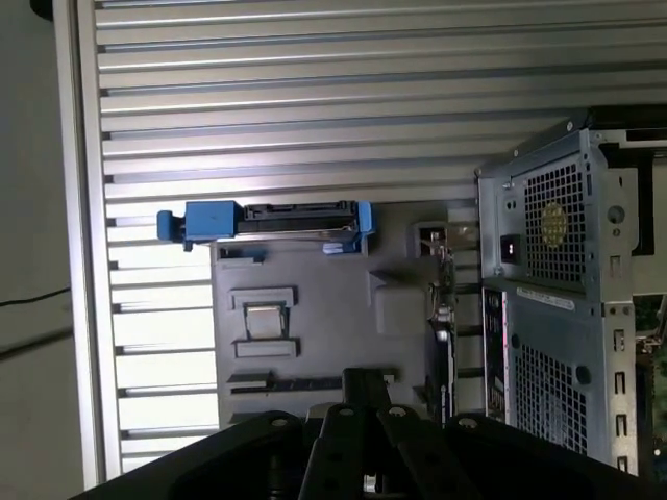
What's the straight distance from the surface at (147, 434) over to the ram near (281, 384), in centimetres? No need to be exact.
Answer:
14 cm
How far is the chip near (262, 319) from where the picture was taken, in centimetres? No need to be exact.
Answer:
37 cm
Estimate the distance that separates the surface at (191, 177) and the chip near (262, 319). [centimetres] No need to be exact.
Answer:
15 cm
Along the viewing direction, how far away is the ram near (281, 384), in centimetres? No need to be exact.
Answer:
37 cm
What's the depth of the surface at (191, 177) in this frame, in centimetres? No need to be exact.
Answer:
38 cm
